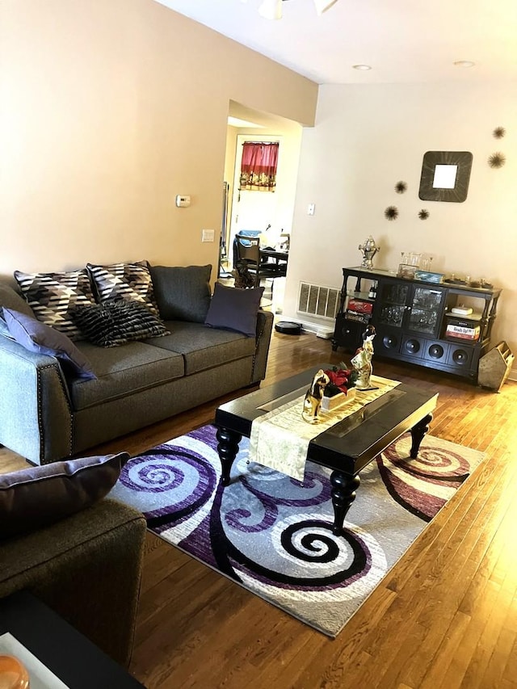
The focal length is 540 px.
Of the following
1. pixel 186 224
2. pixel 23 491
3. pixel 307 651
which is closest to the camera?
pixel 23 491

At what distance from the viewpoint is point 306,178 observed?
605cm

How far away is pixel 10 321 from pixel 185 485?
1.20 metres

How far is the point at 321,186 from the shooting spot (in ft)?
19.5

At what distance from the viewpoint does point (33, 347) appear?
2.59 metres

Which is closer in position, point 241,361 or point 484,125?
point 241,361

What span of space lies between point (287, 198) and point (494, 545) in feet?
24.3

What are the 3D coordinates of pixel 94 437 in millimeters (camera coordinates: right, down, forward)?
(-880, 500, 2883)

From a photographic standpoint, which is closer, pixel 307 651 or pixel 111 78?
pixel 307 651

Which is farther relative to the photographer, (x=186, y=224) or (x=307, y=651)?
(x=186, y=224)

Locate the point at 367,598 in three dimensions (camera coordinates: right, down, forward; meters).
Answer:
(0.41, 0.97, 2.04)

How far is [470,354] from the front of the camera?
4.73 metres

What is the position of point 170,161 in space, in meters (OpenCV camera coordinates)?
(-0.70, -1.45, 4.24)

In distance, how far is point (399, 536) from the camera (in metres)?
2.44

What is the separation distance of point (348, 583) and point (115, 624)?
1035 millimetres

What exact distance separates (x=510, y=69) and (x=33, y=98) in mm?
3706

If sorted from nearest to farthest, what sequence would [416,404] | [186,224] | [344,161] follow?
[416,404] → [186,224] → [344,161]

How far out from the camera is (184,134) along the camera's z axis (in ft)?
14.1

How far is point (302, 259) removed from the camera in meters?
6.25

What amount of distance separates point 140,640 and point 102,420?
135 centimetres

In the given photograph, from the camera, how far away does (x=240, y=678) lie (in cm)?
164

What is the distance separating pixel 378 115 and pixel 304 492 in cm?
420

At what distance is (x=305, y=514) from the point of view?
2537 mm
